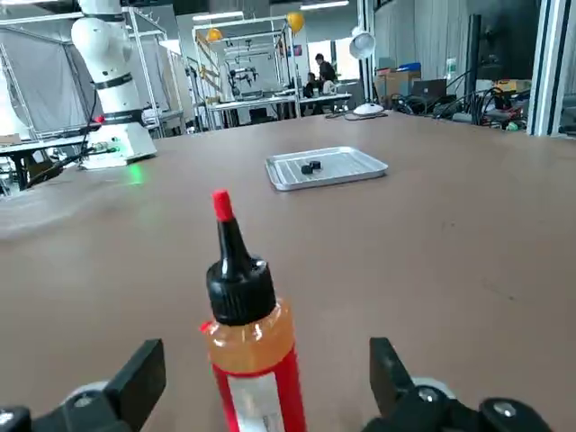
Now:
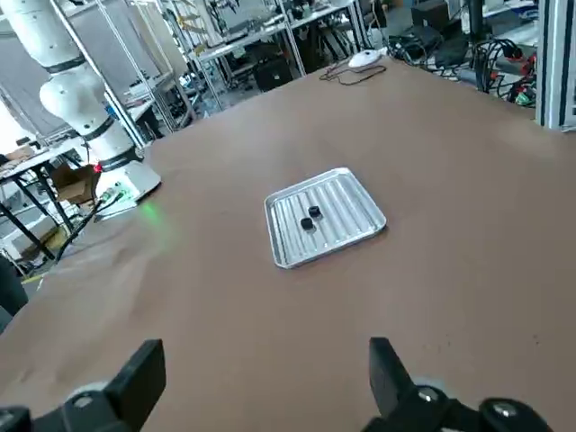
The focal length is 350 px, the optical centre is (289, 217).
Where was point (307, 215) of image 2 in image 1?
[308, 165]
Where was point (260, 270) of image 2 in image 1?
[253, 192]
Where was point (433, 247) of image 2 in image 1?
[434, 183]
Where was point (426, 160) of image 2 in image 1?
[425, 149]
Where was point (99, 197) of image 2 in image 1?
[91, 145]
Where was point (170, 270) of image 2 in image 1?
[154, 193]
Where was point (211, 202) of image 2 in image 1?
[206, 164]
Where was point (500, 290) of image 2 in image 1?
[502, 200]
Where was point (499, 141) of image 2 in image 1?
[493, 143]
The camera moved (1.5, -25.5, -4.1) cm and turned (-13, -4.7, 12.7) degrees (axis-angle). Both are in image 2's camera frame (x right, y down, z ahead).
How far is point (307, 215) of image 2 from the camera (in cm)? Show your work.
In image 1: (308, 165)
Lens distortion: small
Corrected for the turn = (308, 165) rotated by (13, 4.7, -12.7) degrees = (317, 73)
Shift in y = 73 − 215 = -142 px
Pixels from centre = 73 − 217 = -144 px
Depth = (focal length × move down − pixels from centre × move ahead) / shift = (350 × (-25.5) − (-144) × (-4.1)) / (-142) = (-8925 − 590.4) / (-142) = -9515.4 / (-142) = 67.0 cm
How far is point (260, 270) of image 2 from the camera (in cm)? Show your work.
In image 1: (253, 192)
Lens distortion: small
Corrected for the turn = (253, 192) rotated by (13, 4.7, -12.7) degrees = (267, 116)
Shift in y = 116 − 270 = -154 px
Pixels from centre = 116 − 217 = -101 px
Depth = (focal length × move down − pixels from centre × move ahead) / shift = (350 × (-25.5) − (-101) × (-4.1)) / (-154) = (-8925 − 414.1) / (-154) = -9339.1 / (-154) = 60.6 cm
